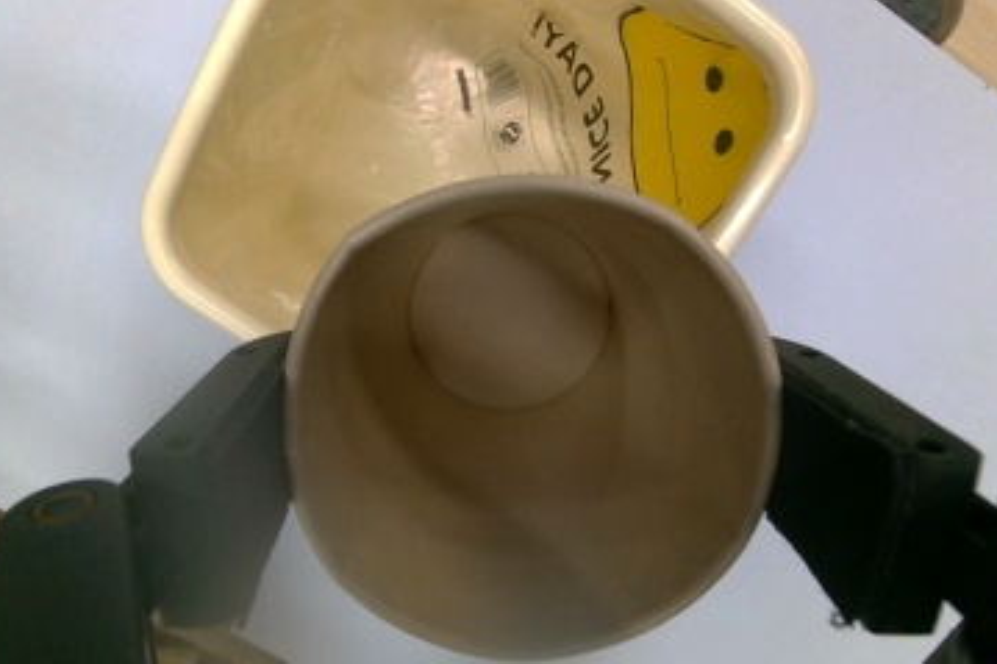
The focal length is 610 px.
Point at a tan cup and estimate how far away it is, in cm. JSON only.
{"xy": [531, 368], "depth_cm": 17.1}
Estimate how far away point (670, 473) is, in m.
0.111
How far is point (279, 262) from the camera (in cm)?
23.8
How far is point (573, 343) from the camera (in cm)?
16.8
